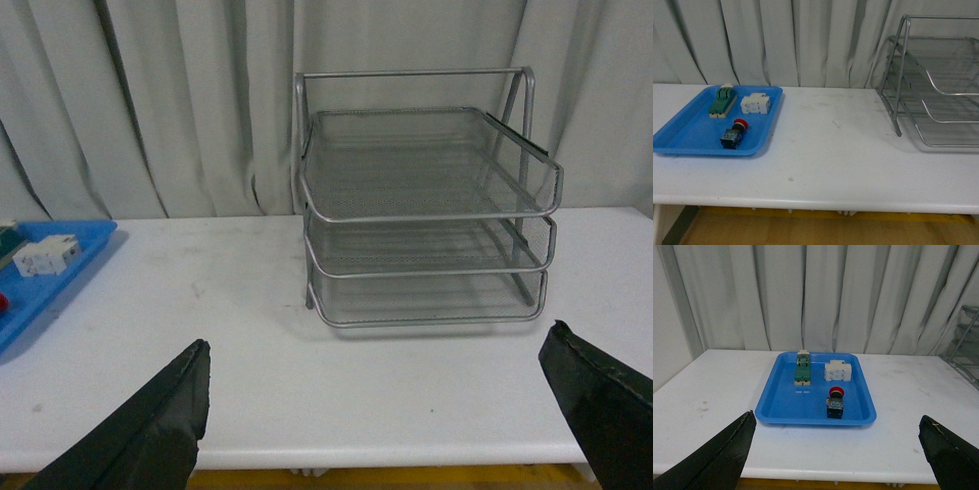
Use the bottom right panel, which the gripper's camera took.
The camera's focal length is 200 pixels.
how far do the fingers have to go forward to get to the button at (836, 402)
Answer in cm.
28.3 centimeters.
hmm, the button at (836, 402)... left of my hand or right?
Right.
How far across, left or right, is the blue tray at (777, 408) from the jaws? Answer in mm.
99 millimeters to the left.
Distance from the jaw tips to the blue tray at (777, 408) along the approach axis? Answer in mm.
300 millimeters.
